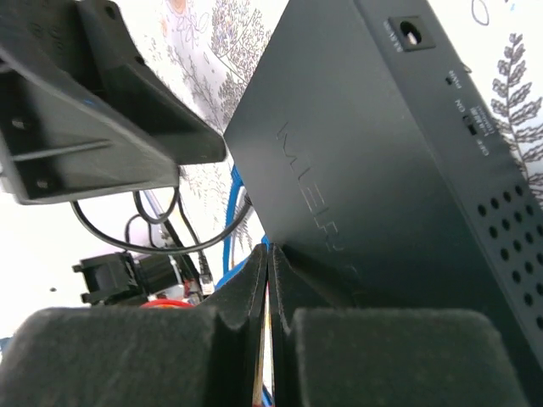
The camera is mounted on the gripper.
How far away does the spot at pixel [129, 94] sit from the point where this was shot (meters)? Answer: roughly 0.188 meters
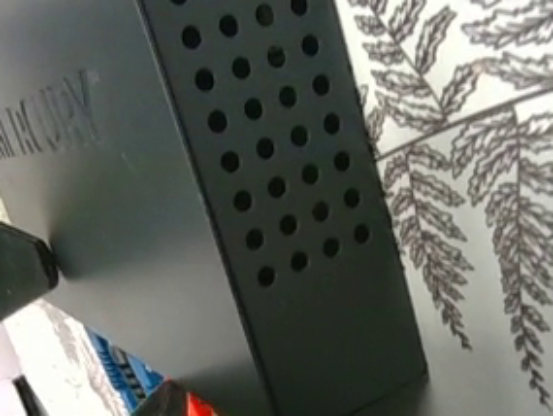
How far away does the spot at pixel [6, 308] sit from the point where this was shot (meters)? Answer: roughly 0.192 meters
